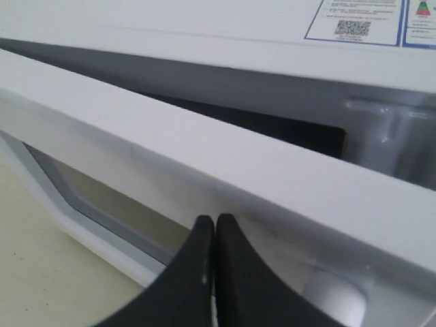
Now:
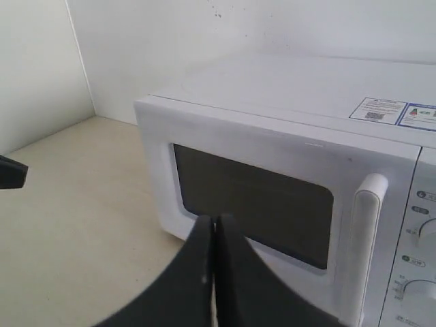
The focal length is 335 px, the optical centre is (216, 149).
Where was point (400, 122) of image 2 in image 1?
[407, 39]
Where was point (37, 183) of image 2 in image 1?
out of view
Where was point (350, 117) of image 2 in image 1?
[307, 37]
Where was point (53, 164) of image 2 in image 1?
out of view
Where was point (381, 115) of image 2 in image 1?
[365, 25]
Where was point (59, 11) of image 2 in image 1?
out of view
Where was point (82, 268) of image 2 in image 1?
out of view
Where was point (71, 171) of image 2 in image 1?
out of view
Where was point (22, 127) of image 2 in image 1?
out of view
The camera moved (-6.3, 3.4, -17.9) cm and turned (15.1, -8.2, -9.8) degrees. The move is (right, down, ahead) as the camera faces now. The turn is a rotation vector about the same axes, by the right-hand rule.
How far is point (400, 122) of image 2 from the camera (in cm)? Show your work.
Match in image 1: (407, 39)
Lens distortion: small
Corrected for the turn = (407, 39) rotated by (-15.1, 8.2, 9.8) degrees = (477, 164)
Disparity in x = 477 - 400 = 77 px
Pixels from centre = 477 - 216 = 261 px
Depth = (focal length · move right - pixels from centre · move ahead) / disparity = (335 · (-6.3) - 261 · (-17.9)) / 77 = (-2110.5 - (-4671.9)) / 77 = 2561.4 / 77 = 33.3 cm
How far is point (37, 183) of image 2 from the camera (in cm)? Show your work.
Match in image 1: out of view, so can't triangulate
Estimated depth ≈ 77.9 cm
